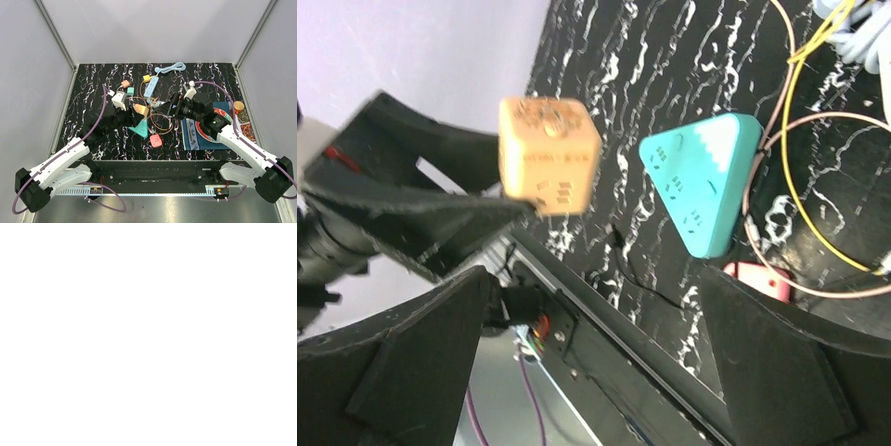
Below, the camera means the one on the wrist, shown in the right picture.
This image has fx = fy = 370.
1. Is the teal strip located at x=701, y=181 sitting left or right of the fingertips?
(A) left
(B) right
(B) right
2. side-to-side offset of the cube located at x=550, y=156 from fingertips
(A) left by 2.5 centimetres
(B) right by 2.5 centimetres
(A) left by 2.5 centimetres
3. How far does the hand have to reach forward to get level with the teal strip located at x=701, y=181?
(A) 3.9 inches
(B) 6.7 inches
(B) 6.7 inches
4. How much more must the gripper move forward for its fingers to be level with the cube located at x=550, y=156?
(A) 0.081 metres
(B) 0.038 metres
(A) 0.081 metres
